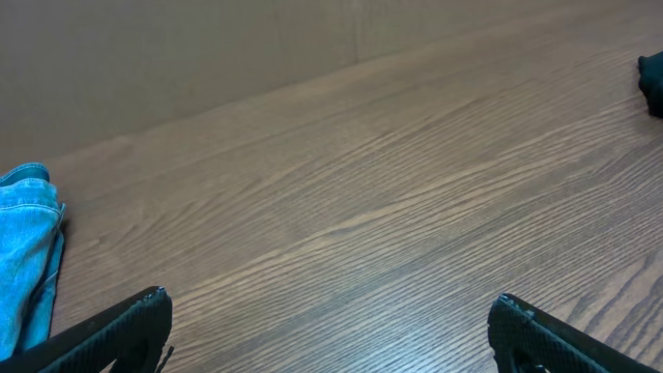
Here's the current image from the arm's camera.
<question>Distance from the end of the fingers to the denim, please. In meters, please.</question>
<answer>~0.374 meters</answer>
